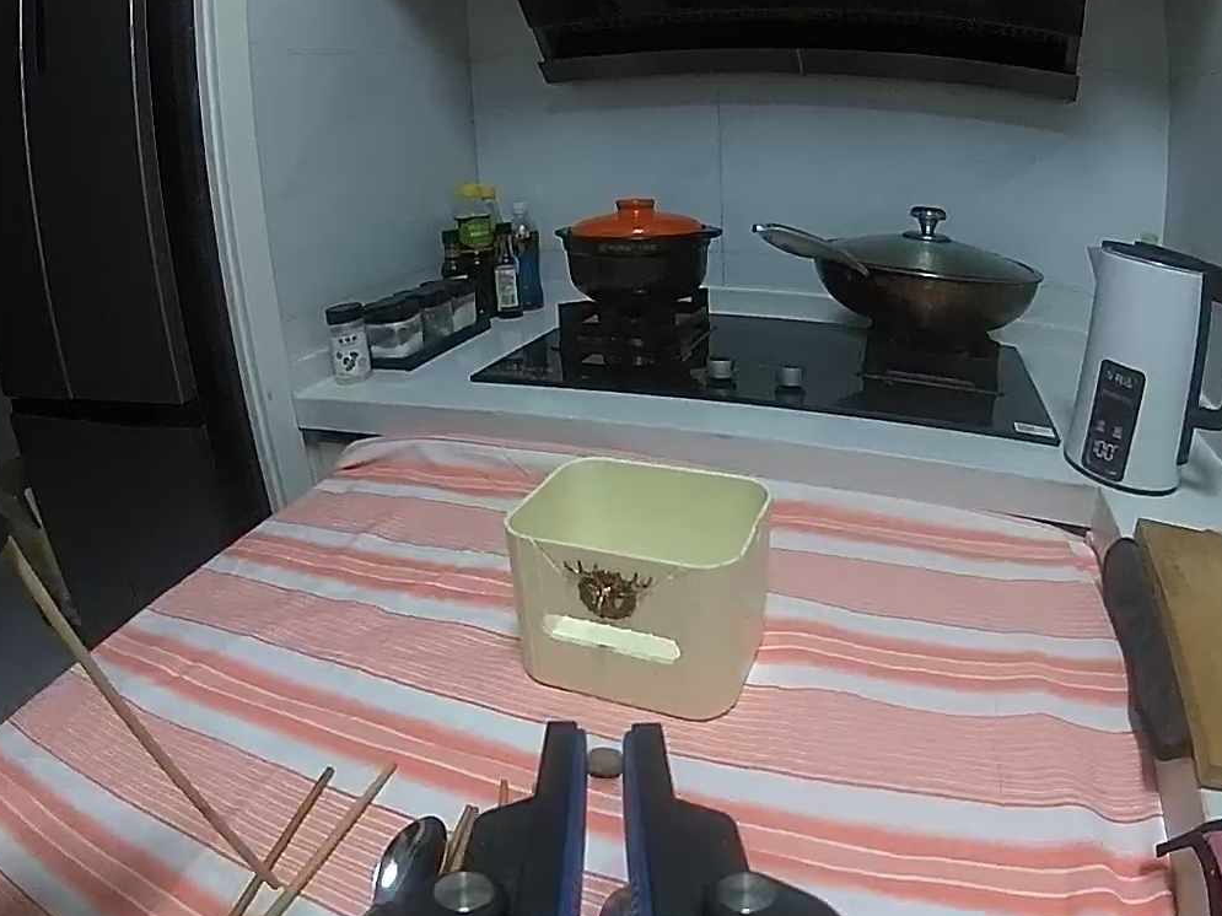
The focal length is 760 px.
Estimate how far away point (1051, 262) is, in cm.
103.2
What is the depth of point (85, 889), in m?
0.365
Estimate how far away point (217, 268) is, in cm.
87.6
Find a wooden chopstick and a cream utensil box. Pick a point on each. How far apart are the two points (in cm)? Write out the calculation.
Wooden chopstick: pixel (315, 793), depth ≈ 44.8 cm
Cream utensil box: pixel (635, 565), depth ≈ 45.9 cm
Gap across the image ≈ 25.6 cm
Depth gap = 45.9 - 44.8 = 1.1 cm
Straight-line distance = √(gap across the image² + depth gap²) = √(25.6² + 1.1²) = 25.6 cm
